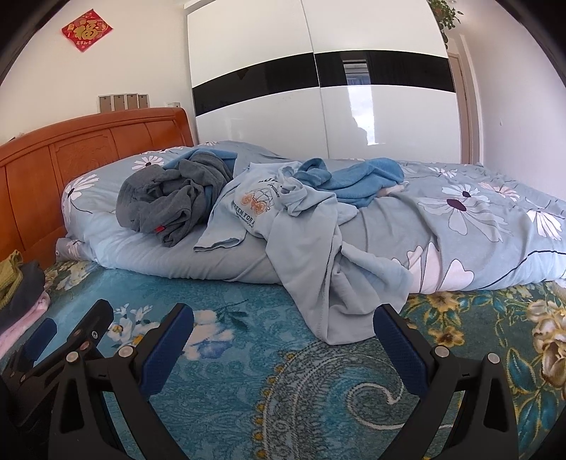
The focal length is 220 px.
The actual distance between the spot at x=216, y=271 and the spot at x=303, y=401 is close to 0.220 m.
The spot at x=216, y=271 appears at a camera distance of 0.308 m.
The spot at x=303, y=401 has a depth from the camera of 0.142 m.
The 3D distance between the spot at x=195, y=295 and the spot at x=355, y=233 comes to 0.254 m.
